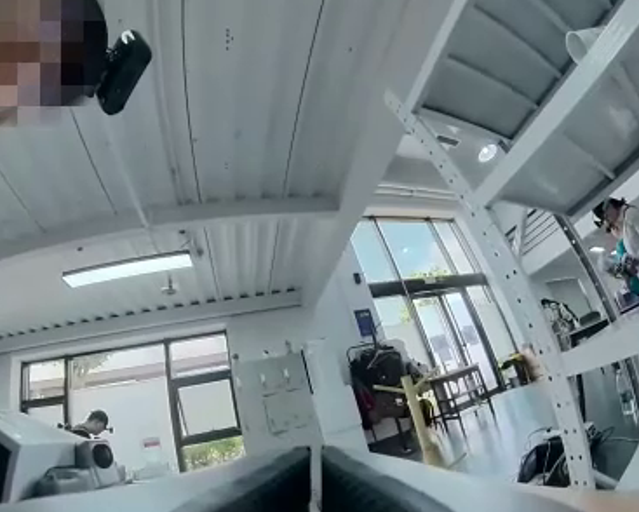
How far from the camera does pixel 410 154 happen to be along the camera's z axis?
5.722m

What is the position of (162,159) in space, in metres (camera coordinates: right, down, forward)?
(-1.110, -0.743, 1.761)

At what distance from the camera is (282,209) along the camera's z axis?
235.4 cm

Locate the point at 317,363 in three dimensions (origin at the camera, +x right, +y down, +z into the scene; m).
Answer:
(-0.019, 1.318, 3.064)

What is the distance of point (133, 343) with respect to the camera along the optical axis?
3241mm

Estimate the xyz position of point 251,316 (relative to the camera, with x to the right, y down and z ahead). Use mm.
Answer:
(-1001, 856, 3704)

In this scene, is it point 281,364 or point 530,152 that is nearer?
point 530,152

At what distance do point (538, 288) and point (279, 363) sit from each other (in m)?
6.837

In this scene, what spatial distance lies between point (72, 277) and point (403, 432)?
3834 millimetres

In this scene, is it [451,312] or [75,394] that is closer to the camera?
[75,394]

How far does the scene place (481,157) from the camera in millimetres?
5921

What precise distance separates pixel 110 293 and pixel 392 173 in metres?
5.605

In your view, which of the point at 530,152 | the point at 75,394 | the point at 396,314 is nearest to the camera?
the point at 530,152

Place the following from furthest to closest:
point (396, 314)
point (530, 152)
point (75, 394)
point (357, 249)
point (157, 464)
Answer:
point (357, 249)
point (396, 314)
point (75, 394)
point (157, 464)
point (530, 152)

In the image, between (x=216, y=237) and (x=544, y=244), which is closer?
(x=216, y=237)

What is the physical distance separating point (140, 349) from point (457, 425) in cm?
467.7

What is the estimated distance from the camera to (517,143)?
499 millimetres

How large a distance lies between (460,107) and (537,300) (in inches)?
29.42

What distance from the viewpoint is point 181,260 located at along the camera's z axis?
212.8cm

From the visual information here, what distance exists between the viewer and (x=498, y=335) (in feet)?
16.265

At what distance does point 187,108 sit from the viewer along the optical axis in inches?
61.15

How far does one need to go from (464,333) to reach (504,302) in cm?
160.4

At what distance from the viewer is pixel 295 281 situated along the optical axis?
12.463ft
